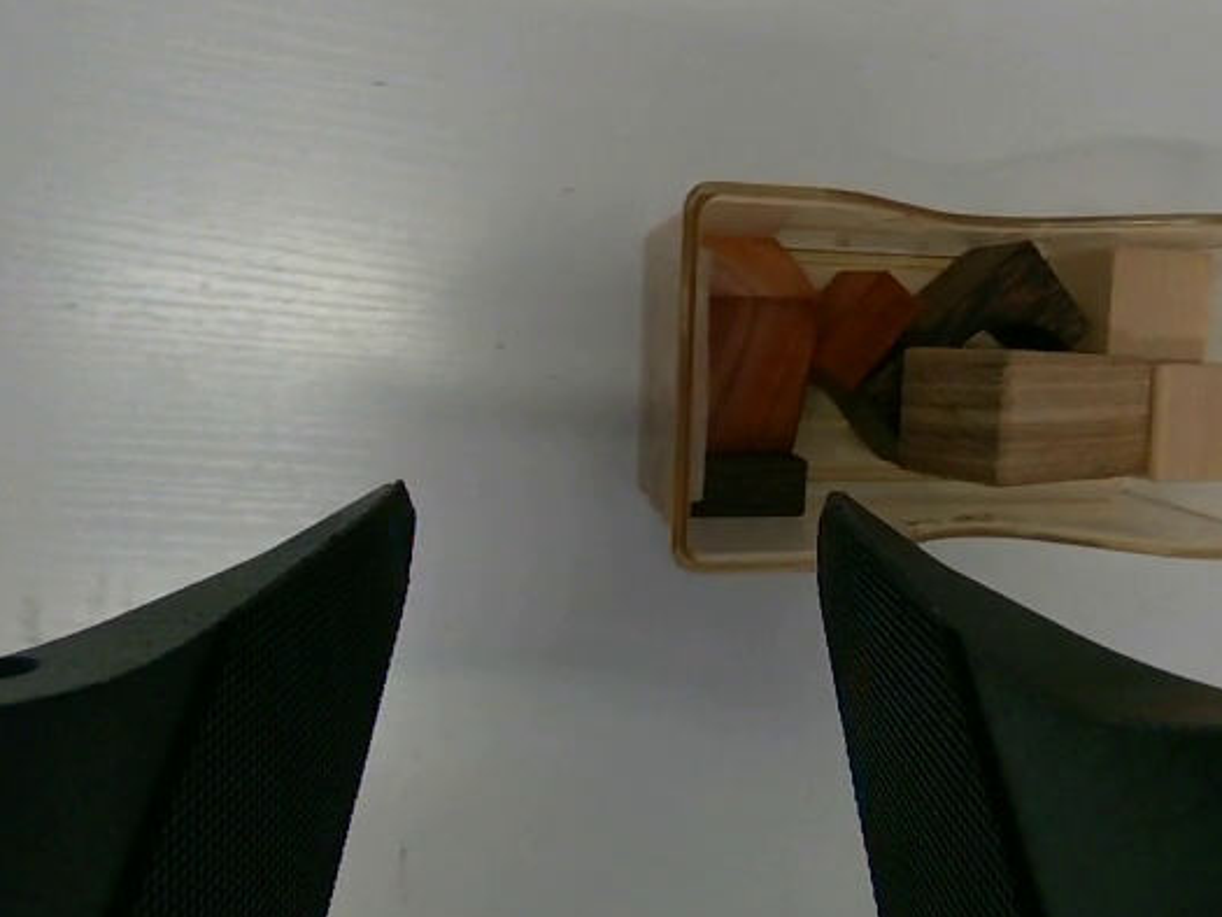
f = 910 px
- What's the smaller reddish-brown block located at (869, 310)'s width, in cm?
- 2.1cm
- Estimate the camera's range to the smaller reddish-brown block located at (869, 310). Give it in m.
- 0.225m
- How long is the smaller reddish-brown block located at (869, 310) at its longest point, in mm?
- 30mm
